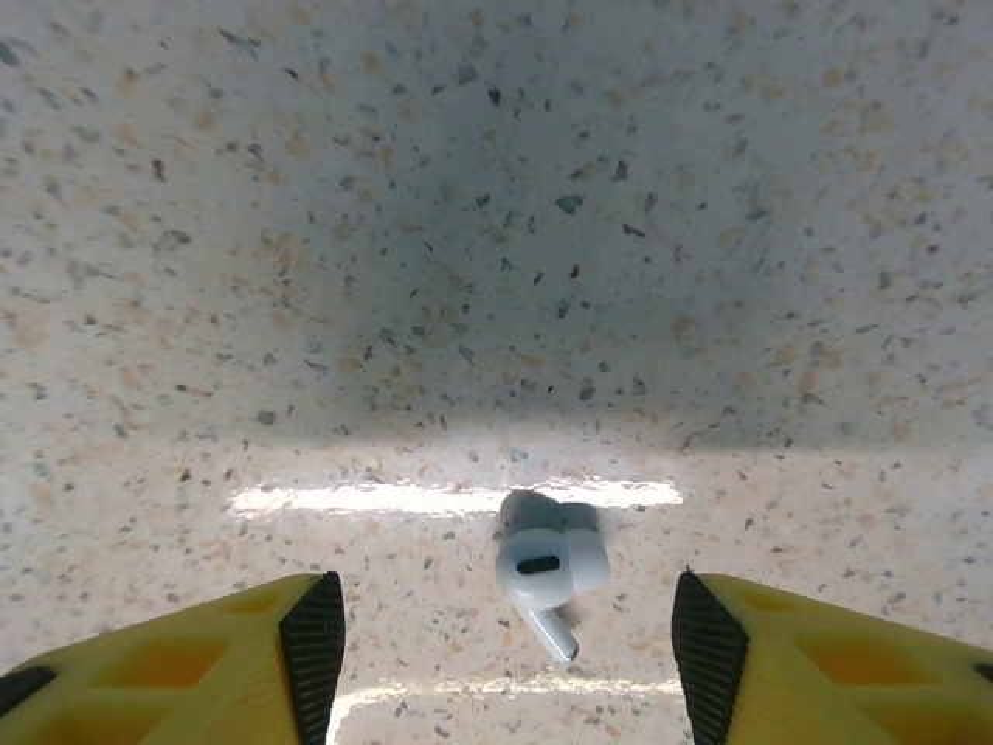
**Question:** sideways move needed to align with the white earbud at (543, 568), in cm? Leave out the unit. Use signs: + is left.
**Answer:** -0.7

**Question:** Question for the scene: gripper goes 0.8 centimetres ahead in its facing direction — is the white earbud at (543, 568) still beyond it? Yes or no?
**Answer:** Yes

